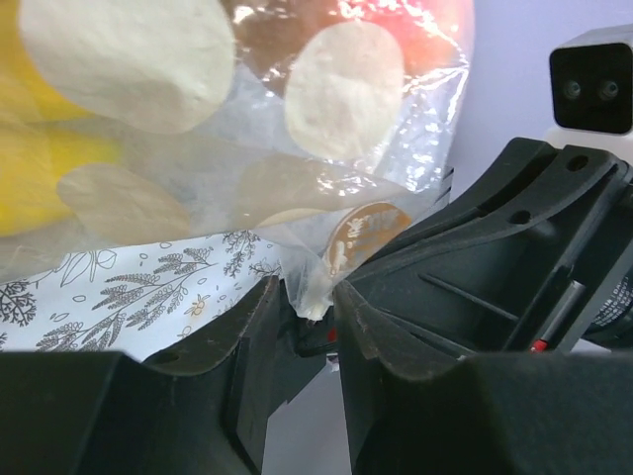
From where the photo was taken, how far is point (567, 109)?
19.3 cm

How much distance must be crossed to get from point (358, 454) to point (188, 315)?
171mm

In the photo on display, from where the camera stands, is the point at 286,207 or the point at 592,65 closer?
the point at 286,207

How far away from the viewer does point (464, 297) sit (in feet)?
0.54

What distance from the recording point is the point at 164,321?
0.705 feet

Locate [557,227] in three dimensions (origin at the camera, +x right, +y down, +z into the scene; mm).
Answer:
(103, -6, 160)

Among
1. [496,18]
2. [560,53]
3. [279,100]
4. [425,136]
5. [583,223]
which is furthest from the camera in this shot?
[496,18]

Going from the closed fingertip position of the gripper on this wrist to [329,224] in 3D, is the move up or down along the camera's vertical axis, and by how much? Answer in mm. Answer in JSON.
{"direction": "up", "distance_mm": 23}

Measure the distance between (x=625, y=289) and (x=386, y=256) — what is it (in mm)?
116

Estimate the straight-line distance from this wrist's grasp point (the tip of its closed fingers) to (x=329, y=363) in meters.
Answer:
0.29

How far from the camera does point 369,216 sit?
0.353ft

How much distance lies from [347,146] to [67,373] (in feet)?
0.23

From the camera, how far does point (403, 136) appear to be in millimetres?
93

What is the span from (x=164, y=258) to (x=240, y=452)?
5.89 inches

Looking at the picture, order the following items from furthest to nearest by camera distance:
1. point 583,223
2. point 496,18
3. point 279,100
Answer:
point 496,18 → point 583,223 → point 279,100

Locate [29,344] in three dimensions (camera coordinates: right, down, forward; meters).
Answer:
(-0.116, 0.043, 0.159)

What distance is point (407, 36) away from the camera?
8.0 centimetres

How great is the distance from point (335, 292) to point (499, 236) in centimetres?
7.5

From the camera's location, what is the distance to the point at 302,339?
13.31 inches

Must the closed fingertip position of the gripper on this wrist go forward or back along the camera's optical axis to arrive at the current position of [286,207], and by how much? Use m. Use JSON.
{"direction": "back", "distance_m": 0.058}

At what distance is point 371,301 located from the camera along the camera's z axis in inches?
6.24

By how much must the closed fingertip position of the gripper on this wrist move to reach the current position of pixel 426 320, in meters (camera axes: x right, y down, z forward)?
(0.052, 0.016, 0.018)

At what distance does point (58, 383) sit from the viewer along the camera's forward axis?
31 mm

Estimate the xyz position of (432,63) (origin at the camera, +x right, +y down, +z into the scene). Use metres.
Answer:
(0.028, -0.041, 0.088)

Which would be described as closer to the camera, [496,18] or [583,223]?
[583,223]

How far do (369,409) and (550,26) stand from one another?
0.55 m

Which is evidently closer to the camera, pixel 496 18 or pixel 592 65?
pixel 592 65
